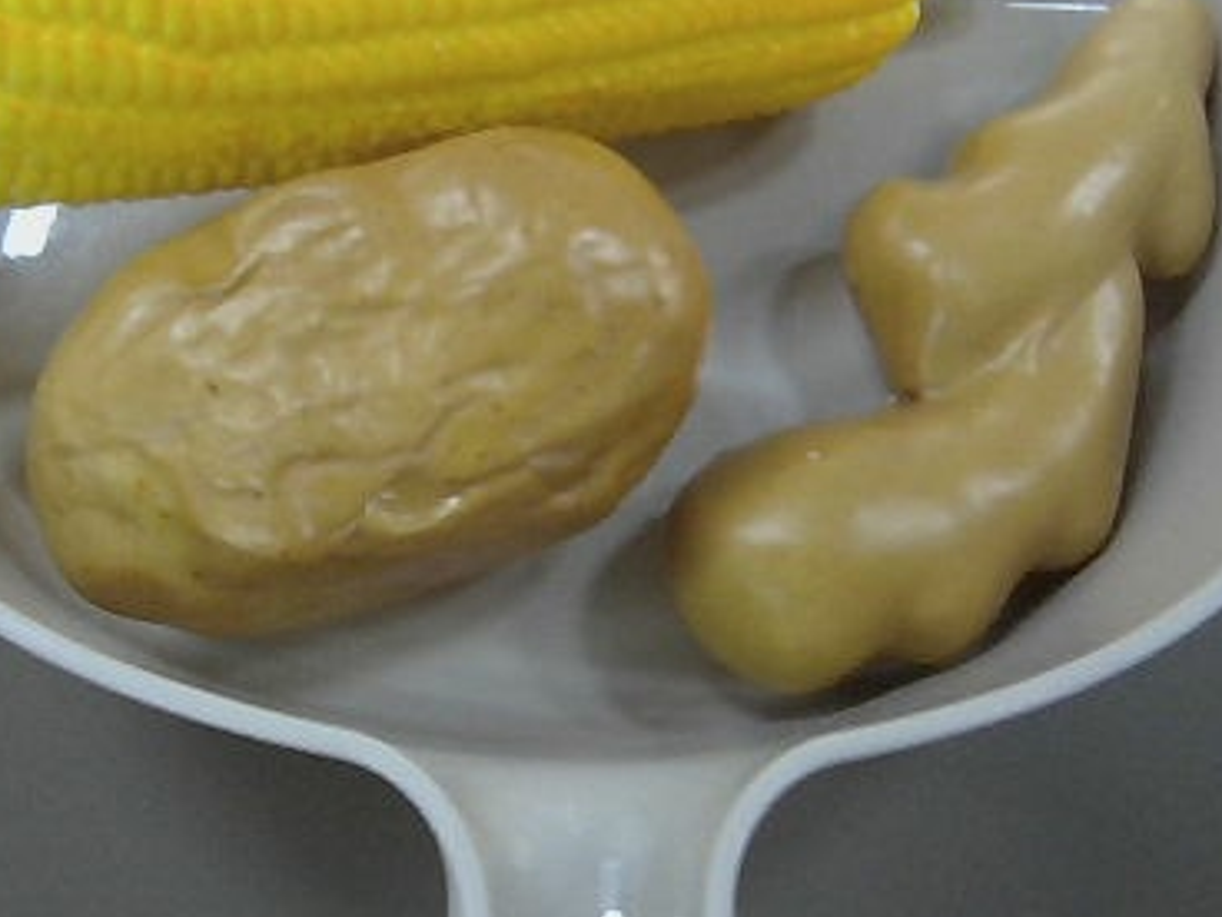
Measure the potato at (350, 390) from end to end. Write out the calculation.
Real size ≈ 8.6 cm
Endpoints: (31, 497), (702, 273)
Size in pixels = √((702 - 31)² + (497 - 273)²) = 707 px
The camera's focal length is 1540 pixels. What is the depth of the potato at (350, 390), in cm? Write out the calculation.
Depth = focal length · real size / size in pixels = 1540 · 8.6 / 707 = 18.7 cm
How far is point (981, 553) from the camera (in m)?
0.205
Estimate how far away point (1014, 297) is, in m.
0.213
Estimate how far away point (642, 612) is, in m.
0.222
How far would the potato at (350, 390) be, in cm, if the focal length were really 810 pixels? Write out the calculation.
Depth = focal length · real size / size in pixels = 810 · 8.6 / 707 = 9.9 cm
